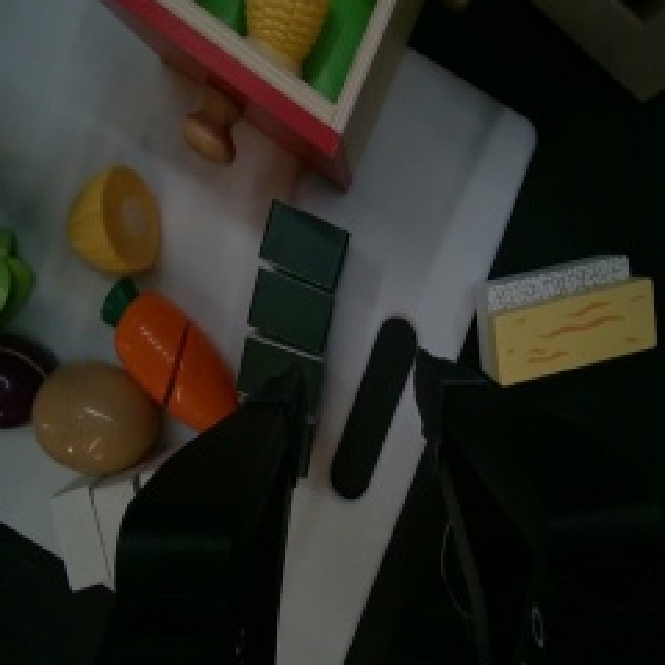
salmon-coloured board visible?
Nope.
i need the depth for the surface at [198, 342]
Roughly 0.196 m.
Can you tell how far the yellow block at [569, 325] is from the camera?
Roughly 0.177 m.
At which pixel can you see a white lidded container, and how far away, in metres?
Not in this picture.
